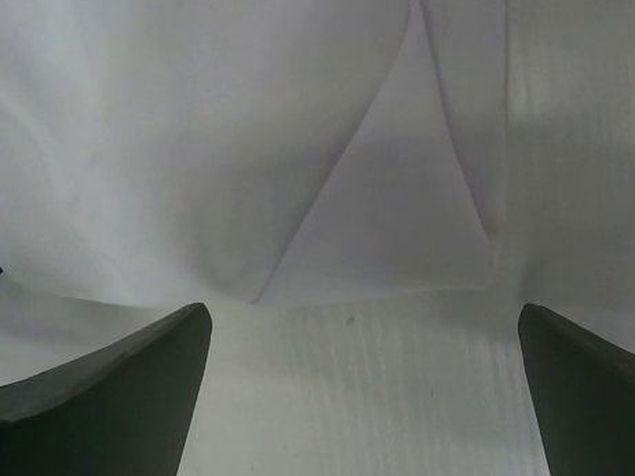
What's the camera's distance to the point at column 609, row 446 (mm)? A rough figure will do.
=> about 92mm
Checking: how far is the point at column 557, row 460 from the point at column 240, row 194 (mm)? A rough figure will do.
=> about 123mm
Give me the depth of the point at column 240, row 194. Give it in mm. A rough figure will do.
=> about 184mm
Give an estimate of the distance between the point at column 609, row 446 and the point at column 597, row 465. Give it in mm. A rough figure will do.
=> about 8mm
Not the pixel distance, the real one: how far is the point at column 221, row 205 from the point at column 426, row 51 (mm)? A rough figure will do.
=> about 85mm
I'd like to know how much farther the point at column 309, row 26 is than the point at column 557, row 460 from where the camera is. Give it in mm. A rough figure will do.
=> about 42mm
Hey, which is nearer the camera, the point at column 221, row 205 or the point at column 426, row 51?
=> the point at column 426, row 51
